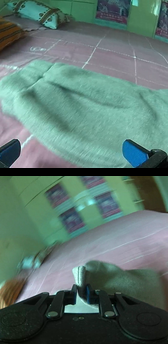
Pixel column 149, row 69 — depth?
a: 0.492 m b: 0.808 m
Answer:
a
Check: the white patterned pillow at column 39, row 13 nearer than 1 m to camera?
a: Yes b: No
Answer:
a
What's the spatial distance between pixel column 128, row 38 and the white patterned pillow at column 39, row 13?
a: 0.549 m b: 0.187 m c: 0.321 m
Answer:
a
